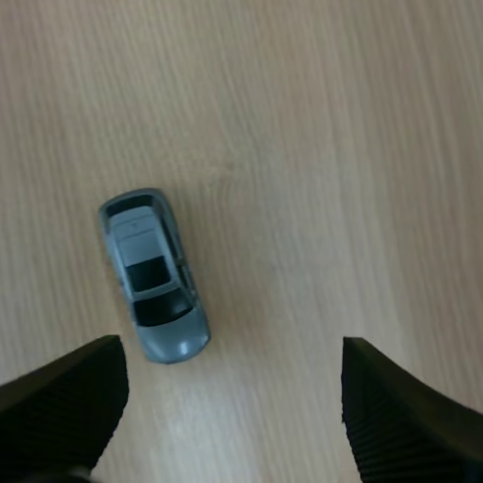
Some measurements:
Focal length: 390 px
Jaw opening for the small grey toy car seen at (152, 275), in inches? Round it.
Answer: 1
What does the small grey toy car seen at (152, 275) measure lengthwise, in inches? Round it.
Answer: 3
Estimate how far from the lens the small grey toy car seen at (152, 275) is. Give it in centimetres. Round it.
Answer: 14
